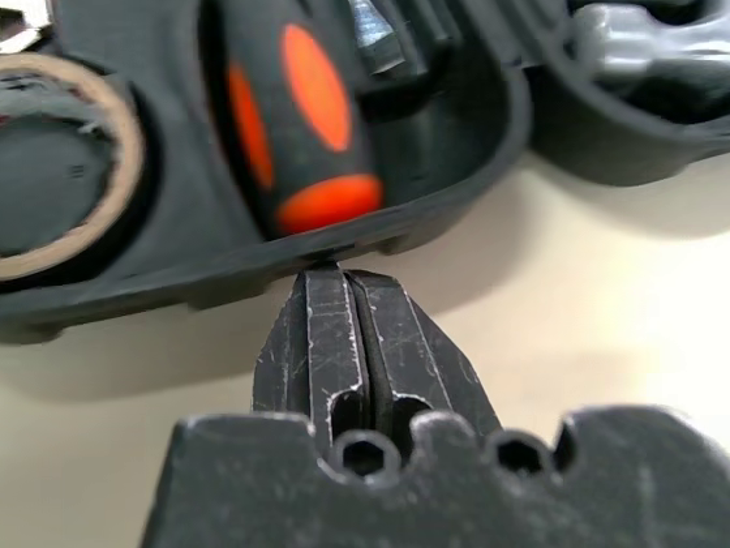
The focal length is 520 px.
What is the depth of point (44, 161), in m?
0.11
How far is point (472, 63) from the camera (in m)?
0.12
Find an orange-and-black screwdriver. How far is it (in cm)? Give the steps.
Position in the image: (293, 108)
Edge pixels: (231, 103), (335, 69)
Size in pixels = √((335 - 231)² + (103 - 69)²) = 109 px
True size ≈ 2.5 cm
Distance from the camera = focal length × true size / size in pixels = 520 × 2.5 / 109 = 11.9 cm
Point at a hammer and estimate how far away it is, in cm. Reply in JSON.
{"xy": [627, 50], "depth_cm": 12.3}
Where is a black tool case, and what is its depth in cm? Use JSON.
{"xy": [488, 85], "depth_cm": 11.9}
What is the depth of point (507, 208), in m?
0.13
